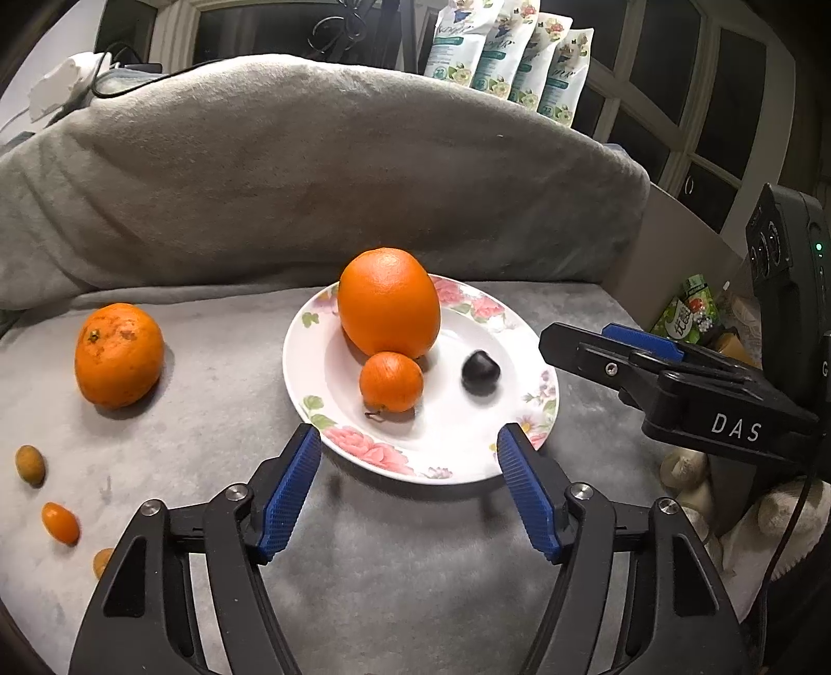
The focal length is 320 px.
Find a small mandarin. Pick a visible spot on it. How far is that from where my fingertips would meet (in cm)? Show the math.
Where the fingertips would meet: at (408, 429), depth ~ 13.1 cm
Small mandarin: at (391, 382), depth ~ 17.6 cm
Ahead = object depth - fingertip depth = 17.6 - 13.1 = 4.5 cm
Right of the fingertips ~ -1.0 cm
Down from the fingertips ~ -1.4 cm
Straight-line distance = sqrt(ahead**2 + right**2 + down**2) = sqrt(4.5**2 + (-1.0)**2 + (-1.4)**2) = 4.8 cm
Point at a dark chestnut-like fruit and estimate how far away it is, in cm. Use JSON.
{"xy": [481, 372], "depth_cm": 20.9}
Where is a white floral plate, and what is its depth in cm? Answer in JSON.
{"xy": [457, 457], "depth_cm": 16.2}
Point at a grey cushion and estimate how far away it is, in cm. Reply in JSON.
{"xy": [312, 172], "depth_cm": 20.0}
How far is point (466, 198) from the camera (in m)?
0.26
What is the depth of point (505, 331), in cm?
24.2
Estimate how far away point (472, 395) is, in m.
0.21
